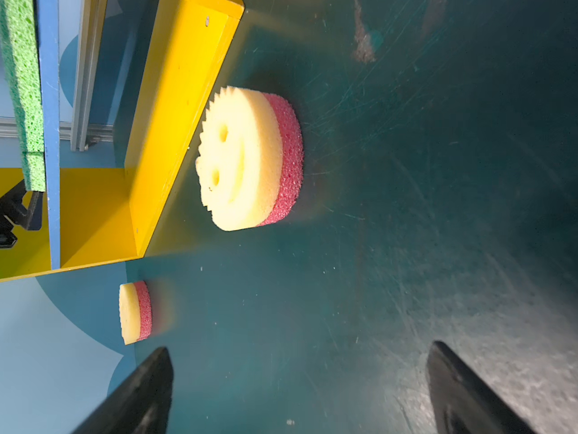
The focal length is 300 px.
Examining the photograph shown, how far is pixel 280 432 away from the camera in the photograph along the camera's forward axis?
0.270 meters

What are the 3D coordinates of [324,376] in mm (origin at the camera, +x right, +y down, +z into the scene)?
(25, 101, 218)

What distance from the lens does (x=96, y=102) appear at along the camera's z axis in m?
0.736

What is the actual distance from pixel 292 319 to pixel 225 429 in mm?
198

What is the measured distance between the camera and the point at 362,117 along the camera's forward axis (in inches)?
6.72

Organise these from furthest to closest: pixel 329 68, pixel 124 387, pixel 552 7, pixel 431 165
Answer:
pixel 329 68 → pixel 431 165 → pixel 552 7 → pixel 124 387

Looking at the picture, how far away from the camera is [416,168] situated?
0.487 ft

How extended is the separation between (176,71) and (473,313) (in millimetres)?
391

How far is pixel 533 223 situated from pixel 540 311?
0.031 m

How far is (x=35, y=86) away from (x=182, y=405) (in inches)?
17.00

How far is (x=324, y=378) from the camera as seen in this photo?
21.8cm

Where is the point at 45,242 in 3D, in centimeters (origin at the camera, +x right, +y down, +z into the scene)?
(-42.3, 3.8, 53.9)

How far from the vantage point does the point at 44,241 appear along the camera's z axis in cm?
53.9

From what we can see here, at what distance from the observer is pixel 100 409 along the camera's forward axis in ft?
0.242

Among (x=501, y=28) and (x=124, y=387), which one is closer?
(x=124, y=387)

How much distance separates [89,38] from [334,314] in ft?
1.948

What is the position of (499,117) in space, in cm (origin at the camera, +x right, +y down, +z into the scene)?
(8.6, -3.8, 11.8)

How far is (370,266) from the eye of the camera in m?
0.178

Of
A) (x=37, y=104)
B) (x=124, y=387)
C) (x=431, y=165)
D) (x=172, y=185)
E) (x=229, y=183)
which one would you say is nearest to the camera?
(x=124, y=387)

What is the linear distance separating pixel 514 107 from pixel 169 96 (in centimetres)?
39.7

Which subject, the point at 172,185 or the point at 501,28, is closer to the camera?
the point at 501,28

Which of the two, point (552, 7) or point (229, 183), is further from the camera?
point (229, 183)

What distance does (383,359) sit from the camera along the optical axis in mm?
178
